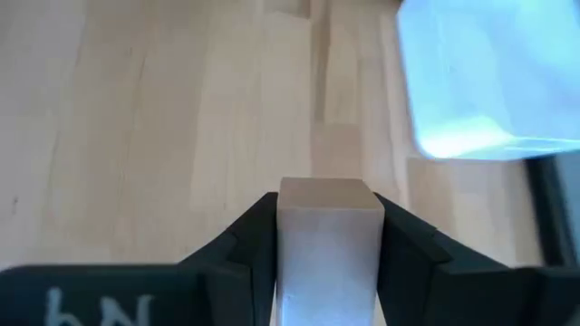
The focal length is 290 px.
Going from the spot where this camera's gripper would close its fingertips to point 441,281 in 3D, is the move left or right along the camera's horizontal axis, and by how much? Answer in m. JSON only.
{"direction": "right", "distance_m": 0.019}

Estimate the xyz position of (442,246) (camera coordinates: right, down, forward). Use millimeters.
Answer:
(35, 19, 66)

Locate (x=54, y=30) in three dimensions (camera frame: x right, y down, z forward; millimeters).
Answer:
(-183, -105, 226)

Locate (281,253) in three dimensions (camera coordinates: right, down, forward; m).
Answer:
(-0.002, 0.026, 0.085)

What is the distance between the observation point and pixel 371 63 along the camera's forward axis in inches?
11.63

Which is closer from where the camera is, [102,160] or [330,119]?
[102,160]

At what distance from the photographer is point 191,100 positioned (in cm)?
23.9

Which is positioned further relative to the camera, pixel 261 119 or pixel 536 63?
pixel 536 63

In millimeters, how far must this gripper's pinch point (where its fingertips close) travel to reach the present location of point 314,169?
142

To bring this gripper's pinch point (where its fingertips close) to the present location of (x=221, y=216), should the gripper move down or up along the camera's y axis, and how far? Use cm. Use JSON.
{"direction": "down", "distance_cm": 2.2}

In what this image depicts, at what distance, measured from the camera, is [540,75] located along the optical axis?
0.283m

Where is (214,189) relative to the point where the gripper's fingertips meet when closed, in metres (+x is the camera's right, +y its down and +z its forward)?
(-0.068, 0.001, 0.116)

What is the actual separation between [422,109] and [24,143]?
0.311 m

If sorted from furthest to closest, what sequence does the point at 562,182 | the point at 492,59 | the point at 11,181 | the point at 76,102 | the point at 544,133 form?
the point at 492,59 → the point at 562,182 → the point at 544,133 → the point at 76,102 → the point at 11,181

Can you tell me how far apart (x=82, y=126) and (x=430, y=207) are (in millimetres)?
297

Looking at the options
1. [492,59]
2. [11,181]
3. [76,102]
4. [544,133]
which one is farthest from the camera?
[492,59]

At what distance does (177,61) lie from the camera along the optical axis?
244 millimetres

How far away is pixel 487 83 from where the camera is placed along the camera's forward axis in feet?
1.066

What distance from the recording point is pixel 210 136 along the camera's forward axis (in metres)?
0.235

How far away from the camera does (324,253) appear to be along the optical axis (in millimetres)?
85

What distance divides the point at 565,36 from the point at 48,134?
1.441ft

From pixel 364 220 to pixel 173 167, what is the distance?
17.8 centimetres

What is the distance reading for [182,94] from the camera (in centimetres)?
23.8

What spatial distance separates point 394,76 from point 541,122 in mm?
144

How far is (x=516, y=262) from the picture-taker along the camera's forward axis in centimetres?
28.1

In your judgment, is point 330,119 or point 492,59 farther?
point 492,59

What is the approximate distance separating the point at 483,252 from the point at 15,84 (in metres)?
0.412
